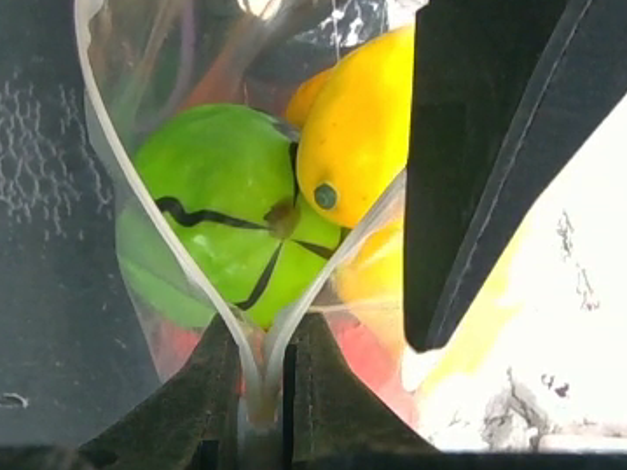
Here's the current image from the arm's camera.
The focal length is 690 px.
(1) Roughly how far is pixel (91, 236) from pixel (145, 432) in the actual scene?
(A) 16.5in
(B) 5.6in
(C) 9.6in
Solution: (A)
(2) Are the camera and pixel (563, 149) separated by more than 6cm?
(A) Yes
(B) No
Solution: (A)
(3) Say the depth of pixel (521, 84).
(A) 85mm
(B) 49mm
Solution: (A)
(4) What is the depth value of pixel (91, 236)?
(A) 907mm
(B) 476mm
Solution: (B)
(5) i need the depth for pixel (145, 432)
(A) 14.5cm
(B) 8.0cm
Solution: (B)
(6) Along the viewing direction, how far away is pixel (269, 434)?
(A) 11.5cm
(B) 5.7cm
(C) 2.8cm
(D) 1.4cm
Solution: (A)
